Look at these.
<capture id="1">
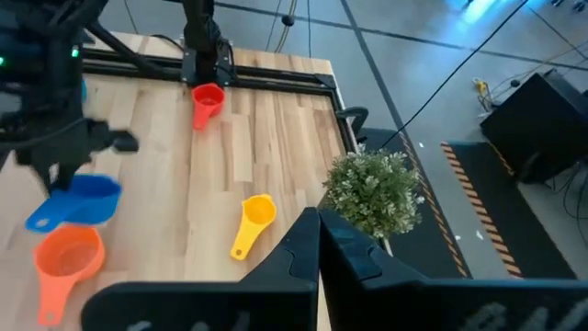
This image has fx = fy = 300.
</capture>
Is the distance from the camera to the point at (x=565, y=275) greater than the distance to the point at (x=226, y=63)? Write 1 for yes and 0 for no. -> 1
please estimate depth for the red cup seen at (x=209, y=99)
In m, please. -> Roughly 0.76 m.
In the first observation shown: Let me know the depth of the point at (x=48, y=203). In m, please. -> Roughly 0.35 m.
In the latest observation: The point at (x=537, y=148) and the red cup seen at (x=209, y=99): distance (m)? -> Roughly 2.42 m.
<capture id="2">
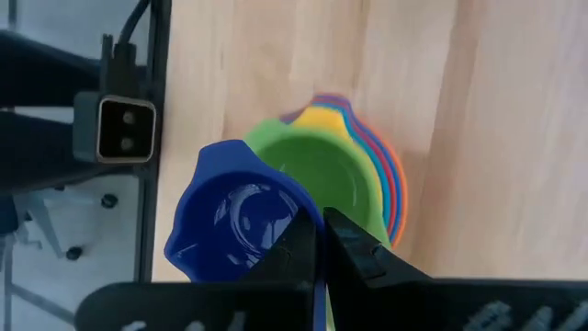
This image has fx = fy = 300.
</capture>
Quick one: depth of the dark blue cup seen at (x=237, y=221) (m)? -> Roughly 0.12 m.
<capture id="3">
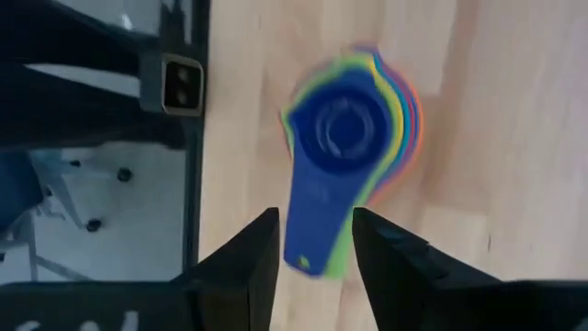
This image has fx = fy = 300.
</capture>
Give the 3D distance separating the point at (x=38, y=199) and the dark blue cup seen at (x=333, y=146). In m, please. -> Roughly 1.50 m.
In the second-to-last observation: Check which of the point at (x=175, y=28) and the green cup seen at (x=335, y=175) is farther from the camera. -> The point at (x=175, y=28).
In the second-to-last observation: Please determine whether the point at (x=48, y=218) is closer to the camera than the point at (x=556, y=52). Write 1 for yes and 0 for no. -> 0
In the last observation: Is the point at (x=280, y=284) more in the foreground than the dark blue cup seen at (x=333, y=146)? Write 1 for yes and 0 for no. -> 0
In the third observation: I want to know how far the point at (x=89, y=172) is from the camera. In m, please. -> Roughly 1.45 m.
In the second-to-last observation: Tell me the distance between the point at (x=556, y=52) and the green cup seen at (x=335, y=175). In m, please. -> Roughly 0.13 m.
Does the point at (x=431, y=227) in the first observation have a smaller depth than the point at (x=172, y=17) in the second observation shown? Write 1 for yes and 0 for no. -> 0
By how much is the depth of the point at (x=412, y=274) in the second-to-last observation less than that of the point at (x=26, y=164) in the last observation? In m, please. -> 1.14 m.
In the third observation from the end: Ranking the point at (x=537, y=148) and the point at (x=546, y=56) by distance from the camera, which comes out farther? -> The point at (x=546, y=56).
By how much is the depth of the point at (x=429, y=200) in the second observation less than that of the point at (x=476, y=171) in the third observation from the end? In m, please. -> 2.04 m.
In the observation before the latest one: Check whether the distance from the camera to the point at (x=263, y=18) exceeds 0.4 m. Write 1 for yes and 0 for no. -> 0
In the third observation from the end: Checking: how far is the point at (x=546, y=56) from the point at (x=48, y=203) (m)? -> Roughly 5.29 m.
